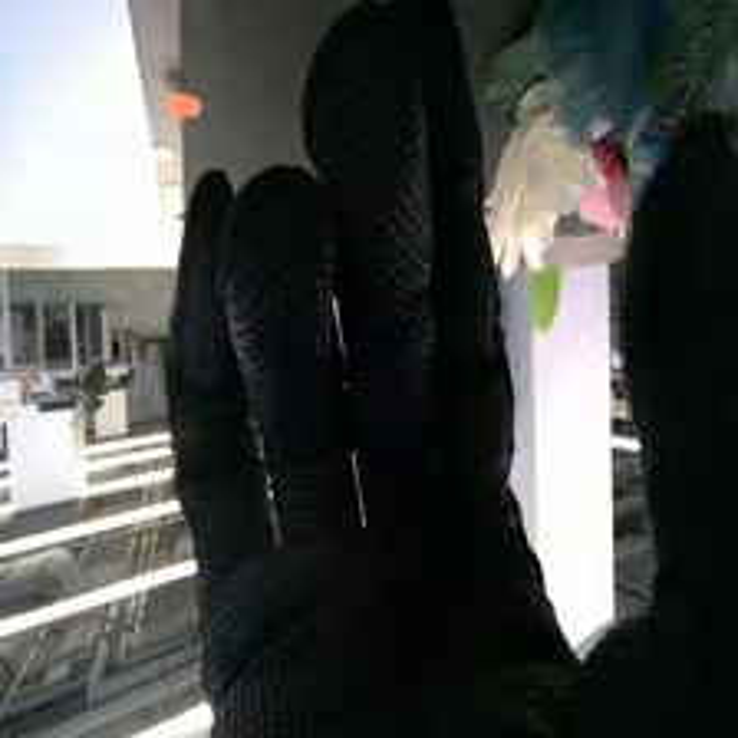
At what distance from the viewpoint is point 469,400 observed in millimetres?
91

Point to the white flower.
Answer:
[535, 182]
